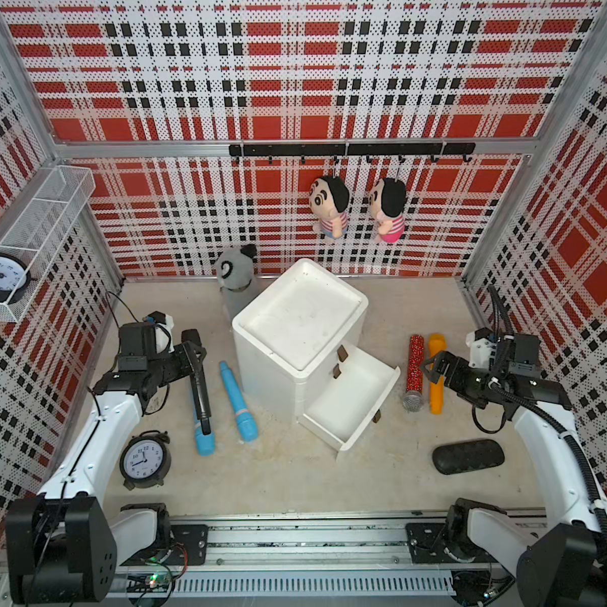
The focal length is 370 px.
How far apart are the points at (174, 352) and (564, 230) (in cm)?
92.3
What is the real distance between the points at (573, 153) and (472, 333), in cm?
48.9
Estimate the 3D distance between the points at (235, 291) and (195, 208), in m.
0.272
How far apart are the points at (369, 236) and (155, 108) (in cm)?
69.6
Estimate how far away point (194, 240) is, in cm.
118.0
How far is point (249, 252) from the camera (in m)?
1.018
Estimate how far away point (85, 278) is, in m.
1.102
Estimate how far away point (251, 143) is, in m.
0.910
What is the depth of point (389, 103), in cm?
85.7
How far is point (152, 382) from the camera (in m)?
0.627
